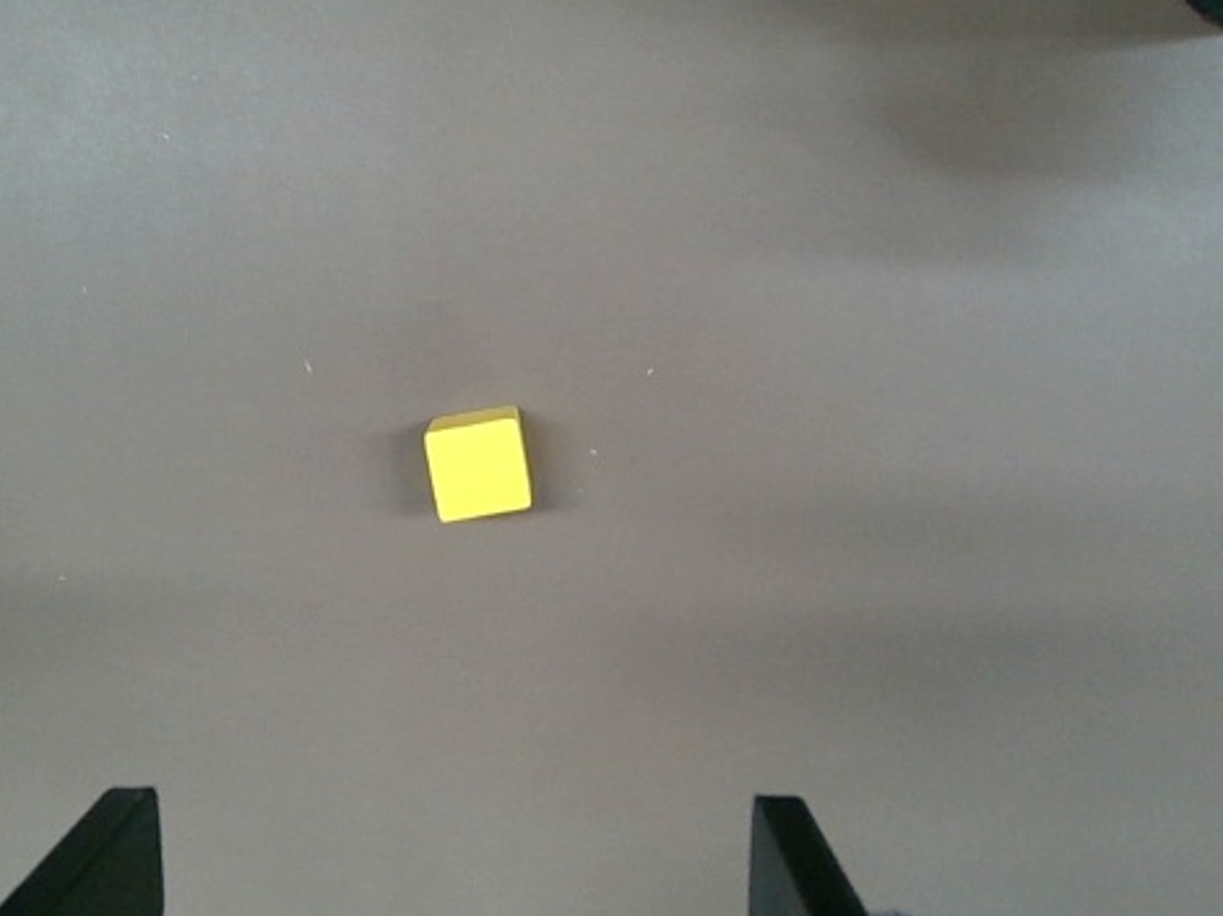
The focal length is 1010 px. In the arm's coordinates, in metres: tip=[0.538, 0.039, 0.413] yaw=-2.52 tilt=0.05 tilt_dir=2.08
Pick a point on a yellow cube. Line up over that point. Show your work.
Yellow cube: at (477, 448)
Going straight down, the gripper lands at: (508, 450)
Error right in the picture ≈ -0.017 m
Error up in the picture ≈ 0.001 m
Picture right, in the arm's axes = (cos(yaw), sin(yaw)) = (cos(-2.52), sin(-2.52)) = (-0.813, -0.582)
Picture up, in the arm's axes = (-sin(yaw), cos(yaw)) = (0.582, -0.813)
Move = error right × picture right + error up × picture up = -0.017 × (-0.813, -0.582) + 0.001 × (0.582, -0.813) = (0.014, 0.009) m
New position = tip + move = (0.538, 0.039) + (0.014, 0.009) = (0.552, 0.048) m
Length of the move = √(0.014² + 0.009²) = 0.017 m
Already lined up (within 0.02 m)? 0.017 < 0.02, so yes
